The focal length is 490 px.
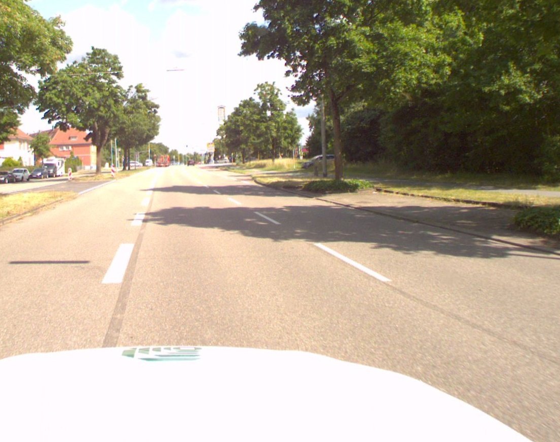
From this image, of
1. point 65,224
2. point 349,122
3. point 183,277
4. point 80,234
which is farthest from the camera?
point 349,122

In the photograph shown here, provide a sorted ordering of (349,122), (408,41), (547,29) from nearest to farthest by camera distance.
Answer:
(547,29), (408,41), (349,122)

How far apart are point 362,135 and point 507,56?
24633 mm

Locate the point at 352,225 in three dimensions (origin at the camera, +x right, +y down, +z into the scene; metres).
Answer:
(1.57, 0.07, 12.85)

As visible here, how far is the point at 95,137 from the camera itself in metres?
52.9

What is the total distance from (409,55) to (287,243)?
13.3 m

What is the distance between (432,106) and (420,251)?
988 inches

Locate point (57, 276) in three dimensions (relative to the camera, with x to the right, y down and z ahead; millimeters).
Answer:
(-3126, 814, 6566)

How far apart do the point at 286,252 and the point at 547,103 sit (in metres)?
16.6

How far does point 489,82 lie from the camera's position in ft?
71.6

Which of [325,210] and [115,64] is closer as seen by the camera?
[325,210]

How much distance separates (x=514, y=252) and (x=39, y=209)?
42.3 ft

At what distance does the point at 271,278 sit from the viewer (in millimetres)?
7069

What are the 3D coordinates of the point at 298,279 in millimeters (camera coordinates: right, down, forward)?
(169, 749, 6989)

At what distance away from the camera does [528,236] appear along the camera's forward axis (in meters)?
11.0

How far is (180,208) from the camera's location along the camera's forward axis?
16.6m

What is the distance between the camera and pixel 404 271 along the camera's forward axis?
7.78 metres

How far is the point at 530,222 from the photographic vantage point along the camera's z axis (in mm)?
11322

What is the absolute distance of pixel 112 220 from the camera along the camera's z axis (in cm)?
1335

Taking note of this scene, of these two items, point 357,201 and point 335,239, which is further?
point 357,201

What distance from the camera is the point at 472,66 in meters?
23.5

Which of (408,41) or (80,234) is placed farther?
(408,41)

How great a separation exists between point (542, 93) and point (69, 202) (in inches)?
731
